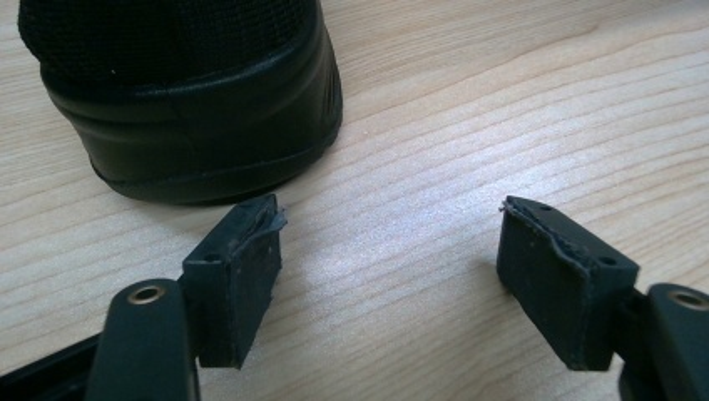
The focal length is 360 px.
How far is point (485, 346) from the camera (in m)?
0.097
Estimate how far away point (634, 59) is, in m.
0.153
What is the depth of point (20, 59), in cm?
15.3
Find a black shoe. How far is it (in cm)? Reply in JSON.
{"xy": [193, 82], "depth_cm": 8.5}
